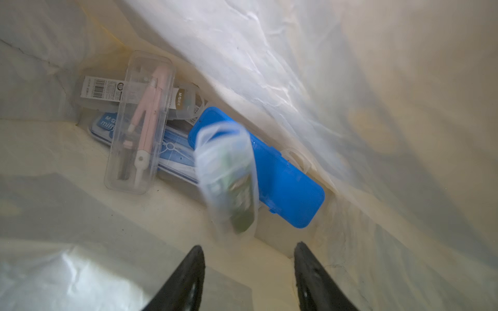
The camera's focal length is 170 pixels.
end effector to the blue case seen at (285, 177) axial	3.7 in.
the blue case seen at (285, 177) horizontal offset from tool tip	Right: 1.5 in.
